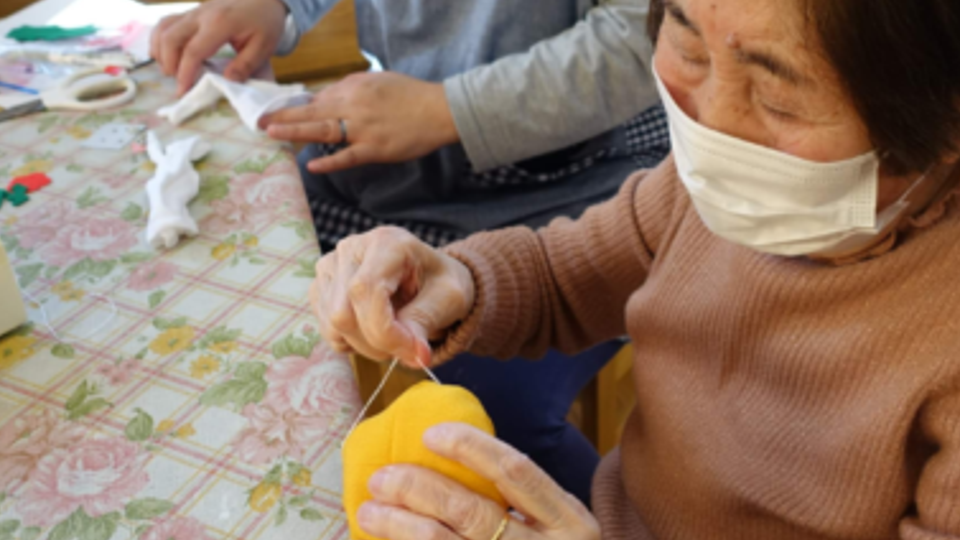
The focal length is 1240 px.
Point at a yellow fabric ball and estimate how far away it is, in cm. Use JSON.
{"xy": [411, 449], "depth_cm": 51.4}
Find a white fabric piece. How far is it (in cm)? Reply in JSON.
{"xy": [238, 98], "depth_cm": 82.7}
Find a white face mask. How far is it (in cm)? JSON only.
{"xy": [777, 192], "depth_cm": 55.8}
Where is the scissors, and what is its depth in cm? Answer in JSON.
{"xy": [59, 100], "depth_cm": 82.7}
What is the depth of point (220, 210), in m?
0.733
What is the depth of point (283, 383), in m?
0.610
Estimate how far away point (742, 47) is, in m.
0.525
